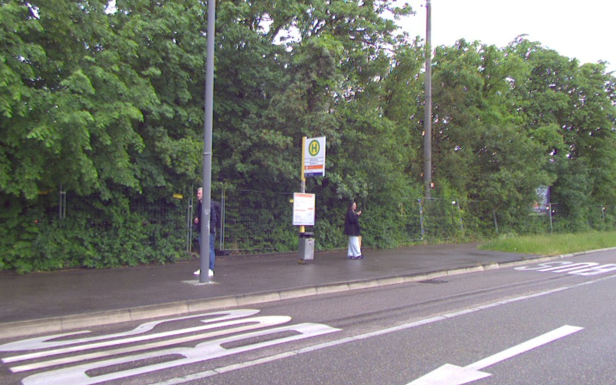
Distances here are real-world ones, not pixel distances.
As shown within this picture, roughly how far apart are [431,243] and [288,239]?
7.80m

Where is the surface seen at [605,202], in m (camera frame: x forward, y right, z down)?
(39.72, 22.57, 0.77)

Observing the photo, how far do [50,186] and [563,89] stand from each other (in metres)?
32.5

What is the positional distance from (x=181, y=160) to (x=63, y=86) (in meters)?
3.91

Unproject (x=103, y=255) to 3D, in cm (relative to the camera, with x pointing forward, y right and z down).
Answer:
(1211, -508, 150)

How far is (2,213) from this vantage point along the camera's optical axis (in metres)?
10.5

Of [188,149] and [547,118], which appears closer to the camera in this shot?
[188,149]

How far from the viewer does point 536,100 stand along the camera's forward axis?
115 feet

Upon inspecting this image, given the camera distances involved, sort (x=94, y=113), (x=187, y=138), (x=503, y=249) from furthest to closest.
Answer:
(x=503, y=249) > (x=187, y=138) > (x=94, y=113)

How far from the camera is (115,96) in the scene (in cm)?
1121

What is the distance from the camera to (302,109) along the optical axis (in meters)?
16.0

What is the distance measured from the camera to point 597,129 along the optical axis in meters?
38.5

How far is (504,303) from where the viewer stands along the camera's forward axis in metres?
9.01

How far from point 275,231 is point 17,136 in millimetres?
9281

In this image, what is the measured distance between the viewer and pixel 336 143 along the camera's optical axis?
1755 cm

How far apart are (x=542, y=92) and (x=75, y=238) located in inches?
1302

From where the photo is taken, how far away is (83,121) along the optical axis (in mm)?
10138

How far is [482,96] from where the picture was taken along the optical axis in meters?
27.4

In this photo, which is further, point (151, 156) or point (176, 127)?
point (176, 127)

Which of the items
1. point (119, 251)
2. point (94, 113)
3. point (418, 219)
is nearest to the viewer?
point (94, 113)

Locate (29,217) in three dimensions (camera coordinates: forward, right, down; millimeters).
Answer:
(10970, -6312, 548)

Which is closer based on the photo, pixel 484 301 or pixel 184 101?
pixel 484 301

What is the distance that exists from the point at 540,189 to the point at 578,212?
5655mm
